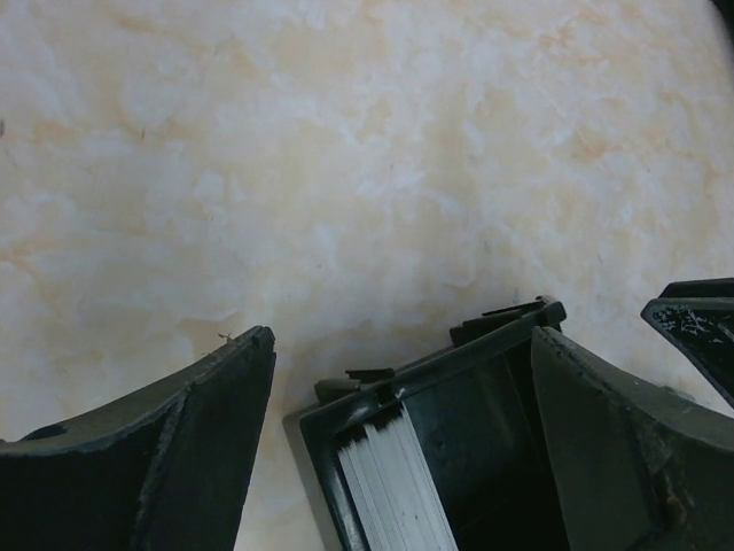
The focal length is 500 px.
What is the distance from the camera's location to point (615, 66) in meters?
0.416

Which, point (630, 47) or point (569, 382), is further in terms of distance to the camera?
point (630, 47)

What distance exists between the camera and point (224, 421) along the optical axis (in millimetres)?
110

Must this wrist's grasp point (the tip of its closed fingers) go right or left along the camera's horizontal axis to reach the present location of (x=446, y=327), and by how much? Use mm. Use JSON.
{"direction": "right", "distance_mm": 38}

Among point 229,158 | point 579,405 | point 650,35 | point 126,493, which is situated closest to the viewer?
point 126,493

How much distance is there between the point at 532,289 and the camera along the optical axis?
0.332 metres

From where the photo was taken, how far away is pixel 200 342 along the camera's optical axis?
24.4cm

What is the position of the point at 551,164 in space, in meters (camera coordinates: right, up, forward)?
(0.138, 0.083, 0.362)

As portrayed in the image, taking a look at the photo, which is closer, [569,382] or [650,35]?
[569,382]

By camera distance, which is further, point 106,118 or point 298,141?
point 298,141

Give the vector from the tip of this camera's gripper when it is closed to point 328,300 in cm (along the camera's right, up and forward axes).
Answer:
(-3.1, 0.6, 12.5)

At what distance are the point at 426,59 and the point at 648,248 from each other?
0.770 feet

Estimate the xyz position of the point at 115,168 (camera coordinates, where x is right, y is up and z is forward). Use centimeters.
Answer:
(-12.0, 5.1, 24.4)

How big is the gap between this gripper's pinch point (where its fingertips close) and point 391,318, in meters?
0.138

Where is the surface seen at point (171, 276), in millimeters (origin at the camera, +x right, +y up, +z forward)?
(-94, 0, 245)

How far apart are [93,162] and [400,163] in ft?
0.543

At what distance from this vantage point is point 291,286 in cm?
26.7

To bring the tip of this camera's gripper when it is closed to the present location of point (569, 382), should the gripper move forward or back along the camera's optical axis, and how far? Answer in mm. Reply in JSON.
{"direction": "back", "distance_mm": 37}

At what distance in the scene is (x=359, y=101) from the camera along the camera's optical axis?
0.306 metres

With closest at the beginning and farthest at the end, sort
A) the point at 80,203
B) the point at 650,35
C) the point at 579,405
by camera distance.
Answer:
the point at 579,405 < the point at 80,203 < the point at 650,35

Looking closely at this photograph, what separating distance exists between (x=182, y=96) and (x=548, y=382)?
0.759ft

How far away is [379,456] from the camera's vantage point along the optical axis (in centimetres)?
21.0

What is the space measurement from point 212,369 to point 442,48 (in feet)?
0.994

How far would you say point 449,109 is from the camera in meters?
0.333

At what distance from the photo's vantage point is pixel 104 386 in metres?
0.226

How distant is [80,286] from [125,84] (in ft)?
0.338

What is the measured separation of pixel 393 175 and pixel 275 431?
0.162 m
